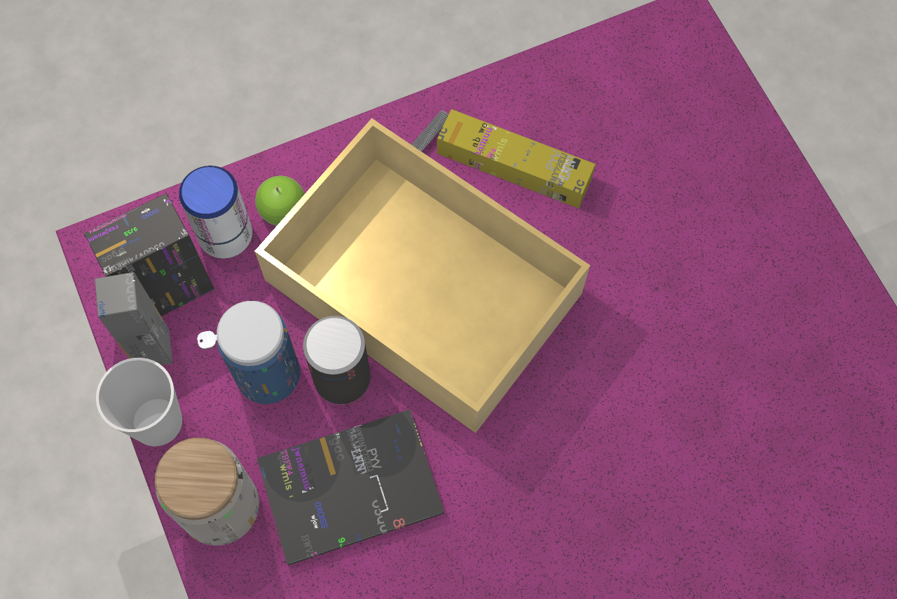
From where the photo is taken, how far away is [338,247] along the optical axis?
1470 mm

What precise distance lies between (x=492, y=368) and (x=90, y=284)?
0.490m

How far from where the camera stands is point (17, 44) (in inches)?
96.02

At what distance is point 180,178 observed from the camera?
2.334 metres

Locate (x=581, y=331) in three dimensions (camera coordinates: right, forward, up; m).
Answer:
(0.157, 1.436, -0.038)

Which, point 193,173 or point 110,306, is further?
point 193,173

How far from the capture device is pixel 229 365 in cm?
128.7

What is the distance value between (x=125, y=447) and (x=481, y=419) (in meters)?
0.996

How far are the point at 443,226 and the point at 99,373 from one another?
0.970m

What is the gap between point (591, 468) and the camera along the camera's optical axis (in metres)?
1.377

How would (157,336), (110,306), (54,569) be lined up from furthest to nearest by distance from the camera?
(54,569) > (157,336) > (110,306)

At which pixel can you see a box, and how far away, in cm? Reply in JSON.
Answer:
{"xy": [153, 253], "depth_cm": 129.8}

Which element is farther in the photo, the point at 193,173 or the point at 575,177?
the point at 575,177

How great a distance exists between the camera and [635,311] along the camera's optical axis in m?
1.446

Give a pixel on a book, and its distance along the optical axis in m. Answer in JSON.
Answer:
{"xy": [350, 487], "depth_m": 1.355}

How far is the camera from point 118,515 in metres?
2.100

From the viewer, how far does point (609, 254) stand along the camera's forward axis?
4.828 feet

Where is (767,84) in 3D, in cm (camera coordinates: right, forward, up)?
(63.3, 241.6, 42.6)

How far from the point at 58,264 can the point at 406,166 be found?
1050 millimetres
